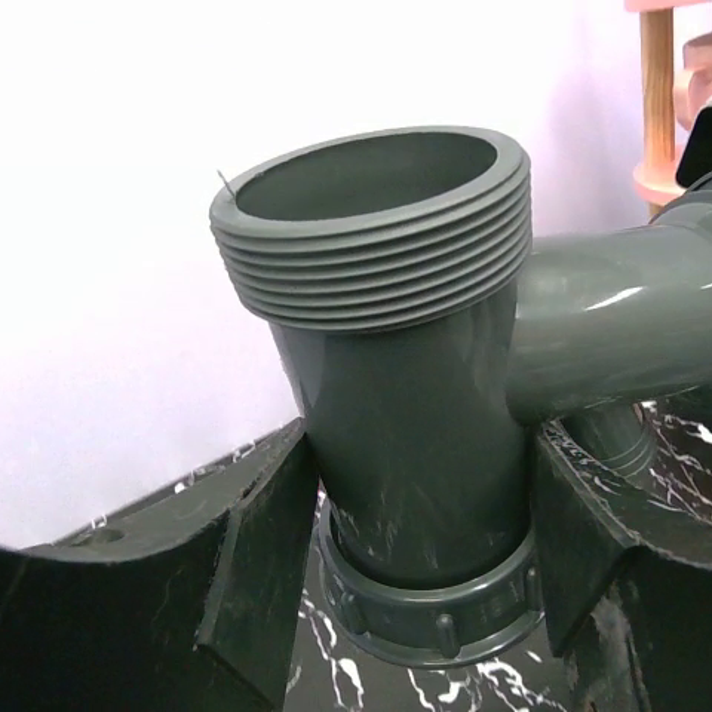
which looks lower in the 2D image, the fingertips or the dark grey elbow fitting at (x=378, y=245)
In the 2D image, the fingertips appear lower than the dark grey elbow fitting at (x=378, y=245).

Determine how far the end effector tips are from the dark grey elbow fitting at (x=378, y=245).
From the end effector fingertips to the dark grey elbow fitting at (x=378, y=245) it is 76 mm.

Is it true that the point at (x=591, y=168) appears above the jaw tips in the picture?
Yes.

